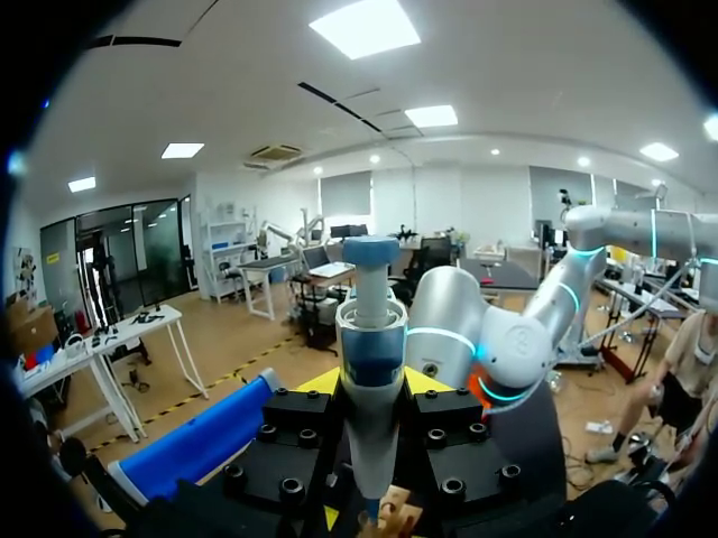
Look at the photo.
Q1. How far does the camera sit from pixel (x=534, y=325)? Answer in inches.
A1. That's 10 inches.

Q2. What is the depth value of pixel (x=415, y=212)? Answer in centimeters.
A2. Looks like 517 centimeters.

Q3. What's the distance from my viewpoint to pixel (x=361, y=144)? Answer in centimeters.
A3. Roughly 364 centimeters from the viewpoint.

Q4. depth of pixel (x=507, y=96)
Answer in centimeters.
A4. About 164 centimeters from the camera.

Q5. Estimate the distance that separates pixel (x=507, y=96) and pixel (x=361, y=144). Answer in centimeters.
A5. It comes to 259 centimeters.

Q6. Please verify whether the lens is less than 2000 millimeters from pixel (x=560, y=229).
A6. No

